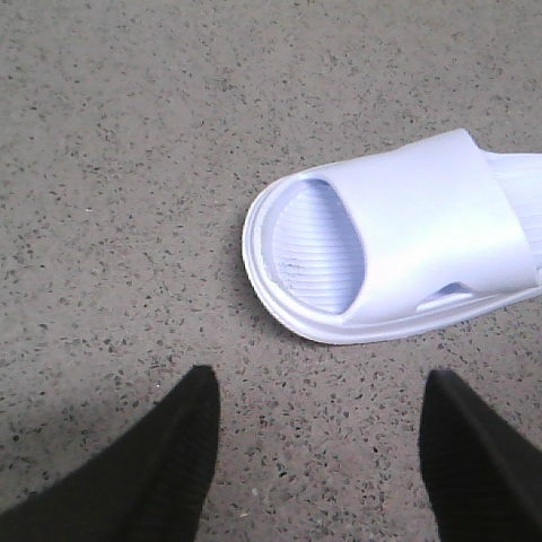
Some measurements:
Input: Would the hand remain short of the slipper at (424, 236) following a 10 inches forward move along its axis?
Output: No.
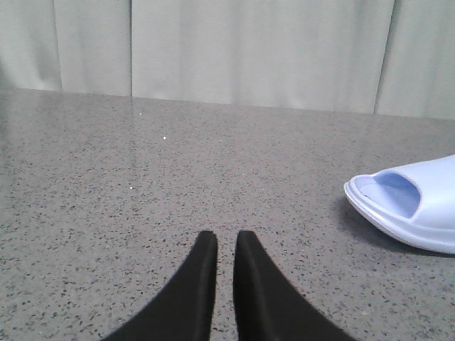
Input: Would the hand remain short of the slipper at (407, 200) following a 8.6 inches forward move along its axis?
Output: No.
